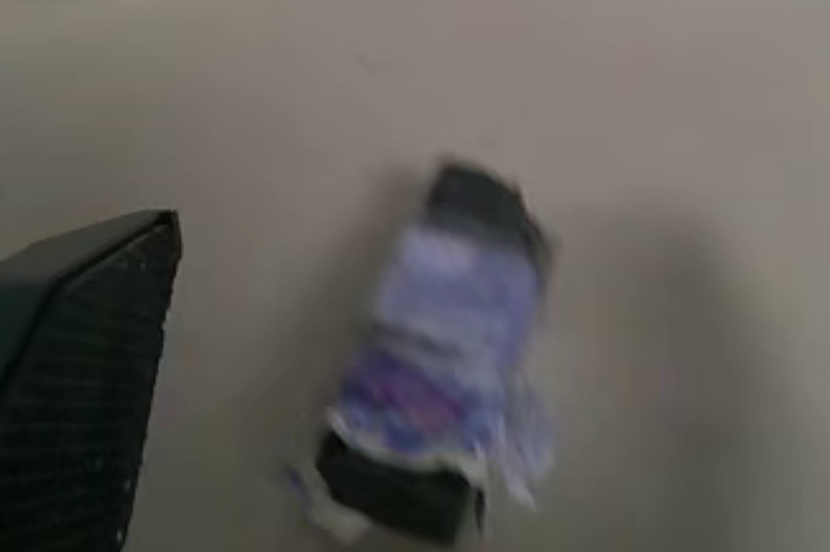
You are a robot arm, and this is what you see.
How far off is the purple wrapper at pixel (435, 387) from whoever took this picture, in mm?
Close to 110 millimeters.
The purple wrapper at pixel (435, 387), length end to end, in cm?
Roughly 4.1 centimeters at its longest.
